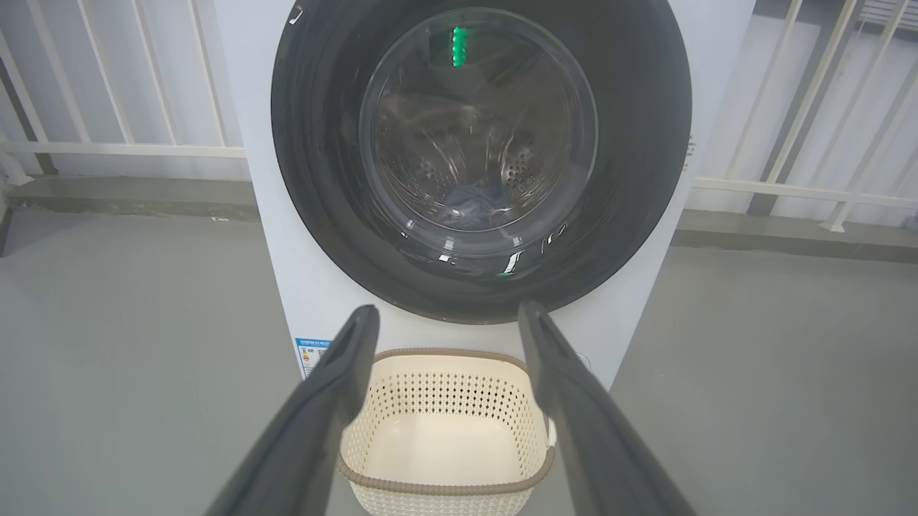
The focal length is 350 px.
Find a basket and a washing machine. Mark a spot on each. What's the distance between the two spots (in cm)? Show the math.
Basket: at (447, 443), depth ≈ 57.4 cm
Washing machine: at (476, 133), depth ≈ 45.7 cm
Gap in the image plane ≈ 47.1 cm
Depth gap = 57.4 - 45.7 = 11.7 cm
Total distance = sqrt(gap in the image plane^2 + depth gap^2) = sqrt(47.1^2 + 11.7^2) = 48.5 cm
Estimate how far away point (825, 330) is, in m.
0.850
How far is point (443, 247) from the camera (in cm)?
49.4
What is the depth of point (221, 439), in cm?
55.0
